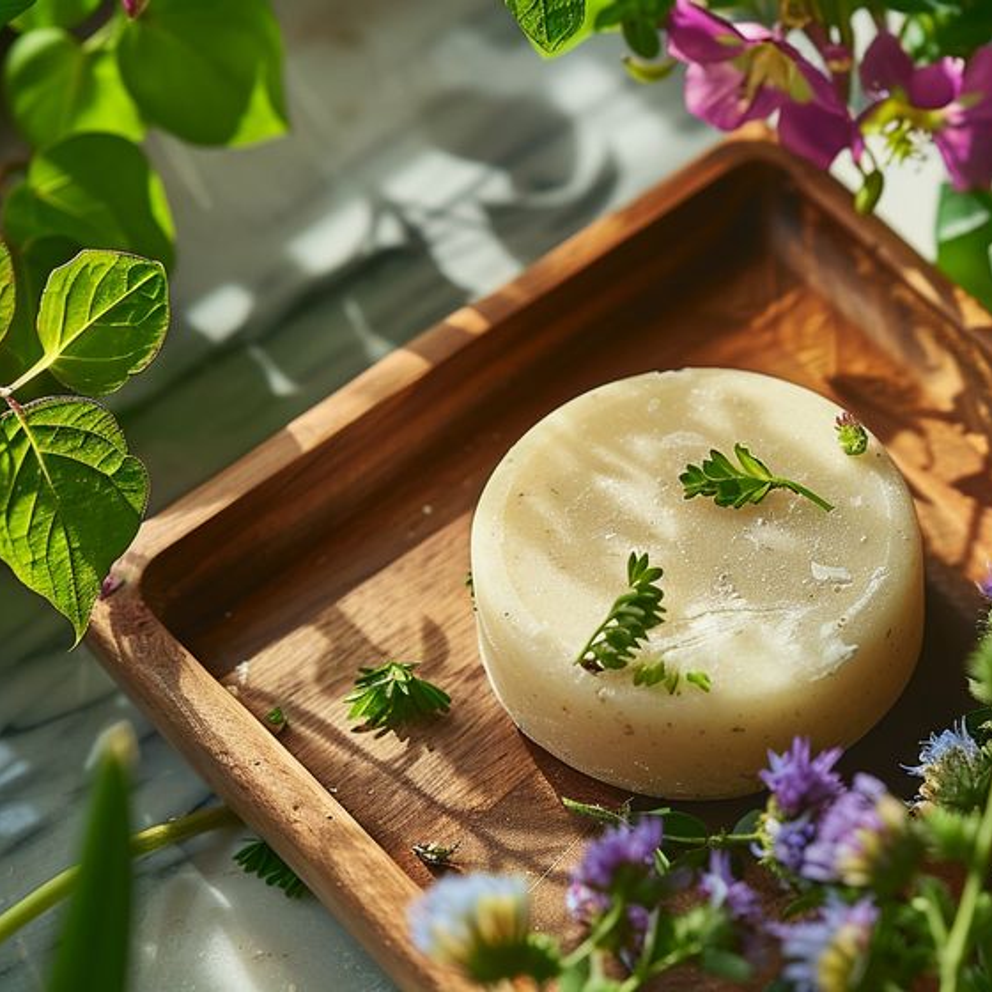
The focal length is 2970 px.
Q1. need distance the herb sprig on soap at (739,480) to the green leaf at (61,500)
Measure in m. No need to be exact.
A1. 0.11

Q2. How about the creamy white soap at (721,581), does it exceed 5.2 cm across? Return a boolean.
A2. true

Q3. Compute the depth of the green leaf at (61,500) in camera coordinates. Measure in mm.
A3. 478

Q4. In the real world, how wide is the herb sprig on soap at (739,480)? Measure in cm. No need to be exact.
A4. 1

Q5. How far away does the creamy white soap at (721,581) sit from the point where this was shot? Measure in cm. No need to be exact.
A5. 49

